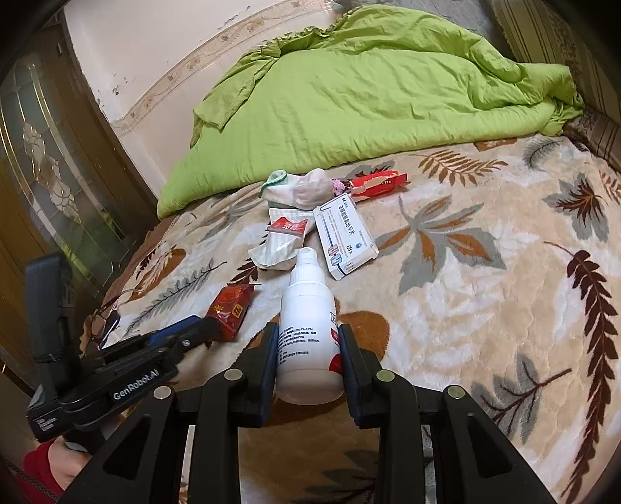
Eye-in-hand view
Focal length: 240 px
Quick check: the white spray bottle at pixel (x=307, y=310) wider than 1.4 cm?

Yes.

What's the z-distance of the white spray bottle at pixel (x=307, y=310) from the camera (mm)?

118 mm.

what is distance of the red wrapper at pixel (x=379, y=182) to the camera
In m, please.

0.28 m.

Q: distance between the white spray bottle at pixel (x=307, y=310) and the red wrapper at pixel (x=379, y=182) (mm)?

229 mm.

